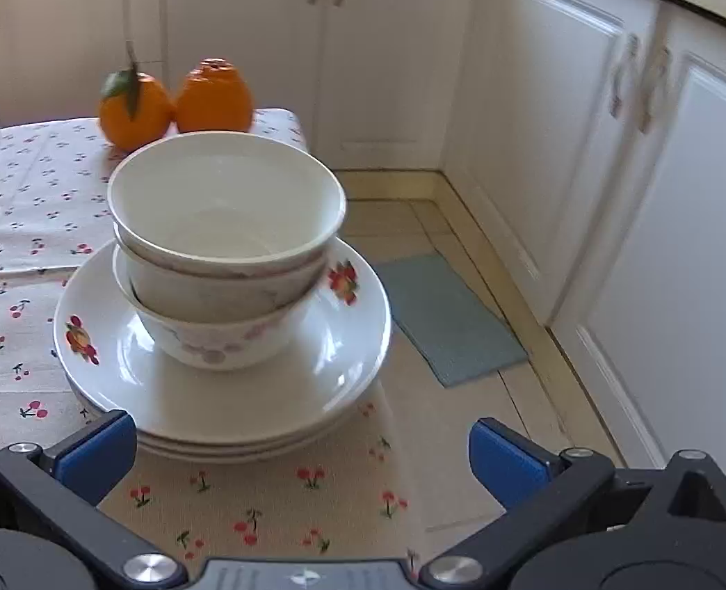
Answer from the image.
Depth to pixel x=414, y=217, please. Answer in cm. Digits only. 144.0
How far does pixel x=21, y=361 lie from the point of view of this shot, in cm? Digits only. 26.7
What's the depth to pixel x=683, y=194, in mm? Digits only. 641
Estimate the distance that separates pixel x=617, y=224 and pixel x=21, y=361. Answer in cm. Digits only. 84.8
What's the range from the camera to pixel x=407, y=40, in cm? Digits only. 118.7
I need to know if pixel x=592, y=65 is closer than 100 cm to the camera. Yes
